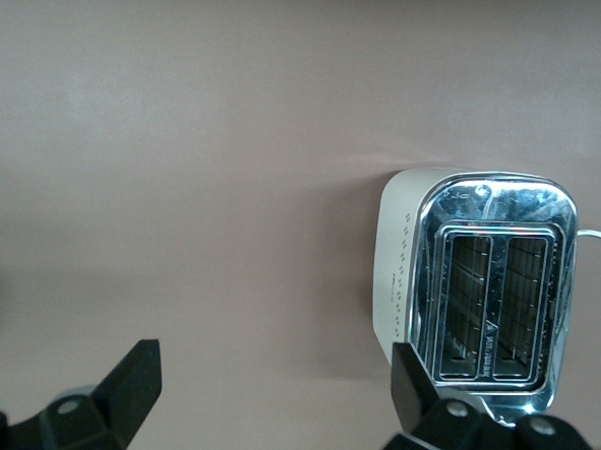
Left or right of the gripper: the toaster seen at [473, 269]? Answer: To bring the tool in line with the toaster seen at [473, 269], nudge it right.
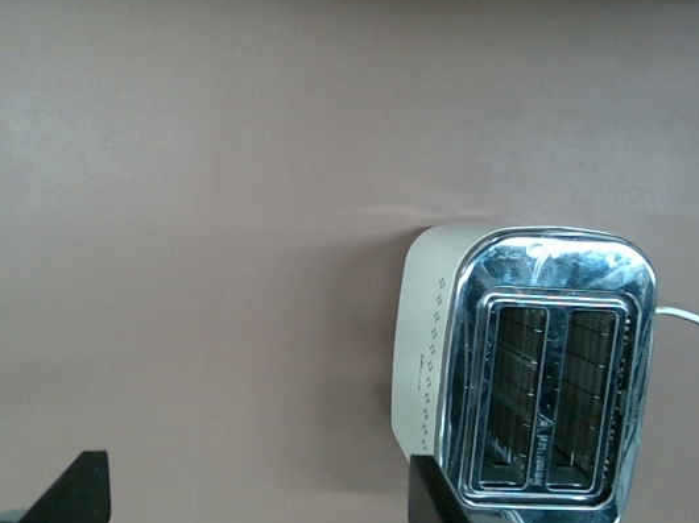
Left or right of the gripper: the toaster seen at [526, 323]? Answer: To bring the tool in line with the toaster seen at [526, 323], nudge it right.
